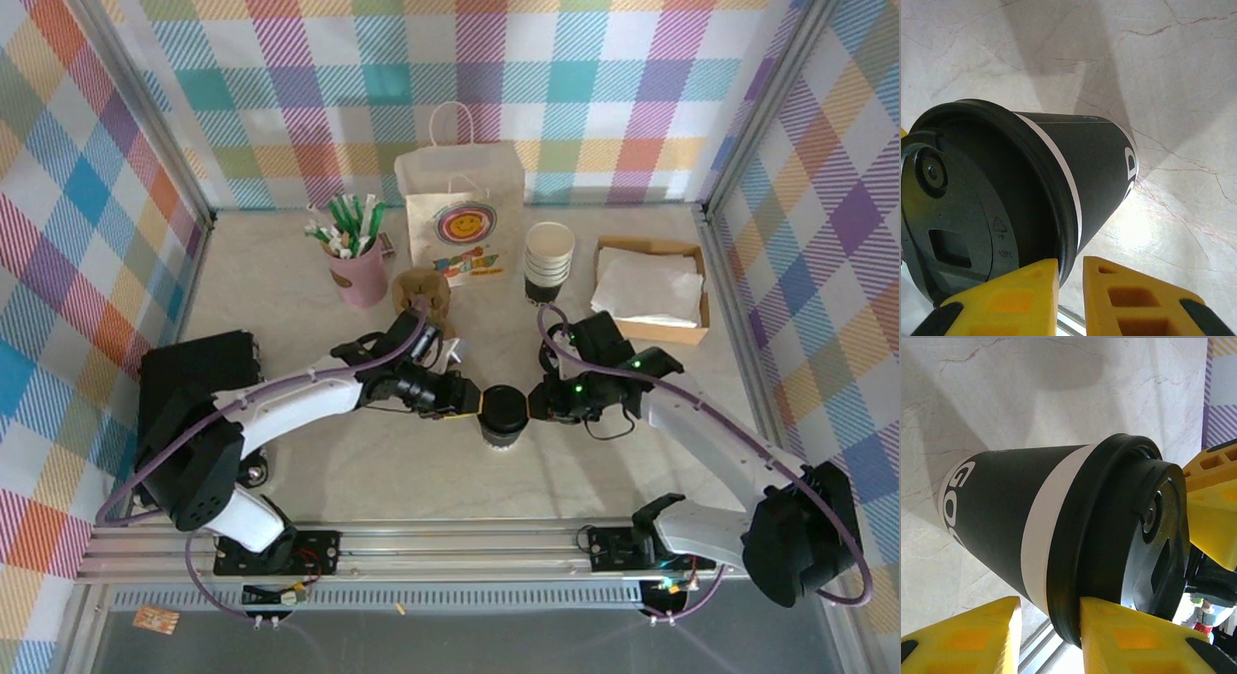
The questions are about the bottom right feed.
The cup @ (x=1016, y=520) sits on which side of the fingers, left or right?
Left

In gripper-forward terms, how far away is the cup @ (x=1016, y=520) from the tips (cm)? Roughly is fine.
2 centimeters

